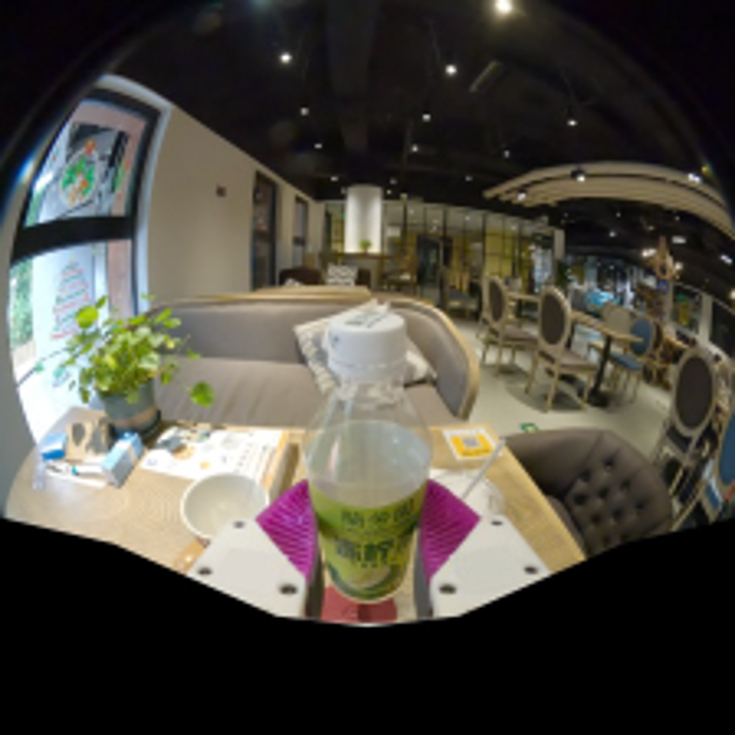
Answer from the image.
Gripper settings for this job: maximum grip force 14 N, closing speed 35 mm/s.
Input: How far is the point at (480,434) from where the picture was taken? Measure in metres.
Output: It's roughly 0.550 m from the lens.
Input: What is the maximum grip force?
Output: The maximum grip force is 14 N.
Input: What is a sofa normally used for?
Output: It is used for sitting or resting on.
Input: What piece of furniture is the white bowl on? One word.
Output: Table
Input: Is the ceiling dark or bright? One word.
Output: Dark
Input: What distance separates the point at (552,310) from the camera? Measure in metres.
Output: The point at (552,310) sits about 1.851 m away.
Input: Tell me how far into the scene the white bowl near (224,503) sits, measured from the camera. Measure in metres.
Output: It's 0.230 m away.
